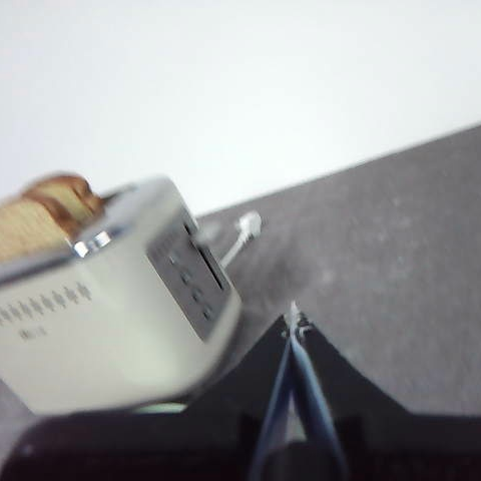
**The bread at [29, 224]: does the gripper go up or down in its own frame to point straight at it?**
down

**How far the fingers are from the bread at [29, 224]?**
0.374 m

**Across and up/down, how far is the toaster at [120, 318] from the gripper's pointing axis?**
0.143 m to the left, then 0.127 m down

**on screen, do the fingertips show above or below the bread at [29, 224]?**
below

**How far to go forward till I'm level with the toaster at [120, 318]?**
0.215 m

